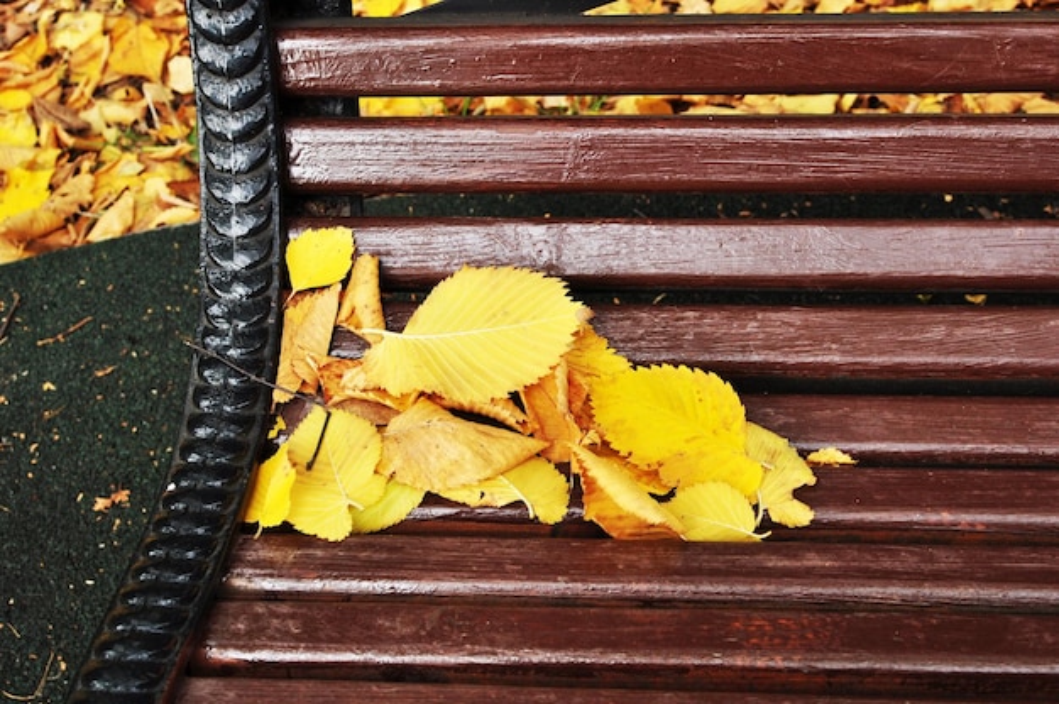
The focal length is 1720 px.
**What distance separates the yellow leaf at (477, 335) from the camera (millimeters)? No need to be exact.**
Maybe 935 millimeters.

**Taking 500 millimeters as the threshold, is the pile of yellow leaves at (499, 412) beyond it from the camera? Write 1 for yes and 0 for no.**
1

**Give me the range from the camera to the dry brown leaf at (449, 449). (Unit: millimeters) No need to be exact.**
911 millimeters or so.

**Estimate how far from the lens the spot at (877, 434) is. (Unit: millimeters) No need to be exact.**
Maybe 944 millimeters.

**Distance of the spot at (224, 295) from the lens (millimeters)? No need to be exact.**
Its depth is about 974 millimeters.

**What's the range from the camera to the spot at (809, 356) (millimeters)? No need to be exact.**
965 millimeters or so.

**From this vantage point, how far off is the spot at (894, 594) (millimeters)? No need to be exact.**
That's 852 millimeters.

